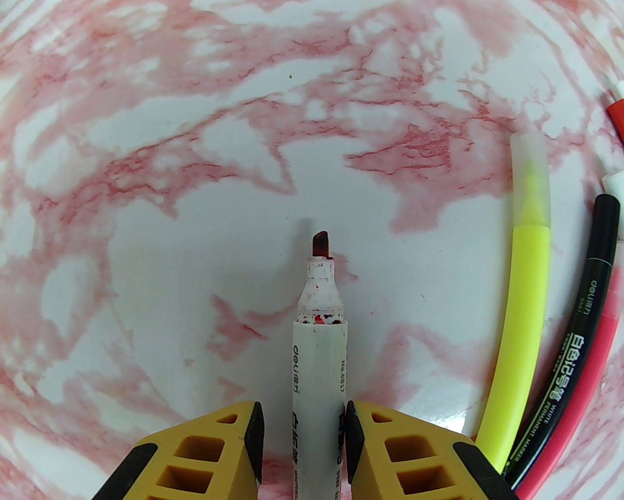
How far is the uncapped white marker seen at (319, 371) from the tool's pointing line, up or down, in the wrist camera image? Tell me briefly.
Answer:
Just 1.7 centimeters up.
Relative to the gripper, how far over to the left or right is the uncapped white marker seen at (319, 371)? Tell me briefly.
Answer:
From here, 0.9 centimeters right.
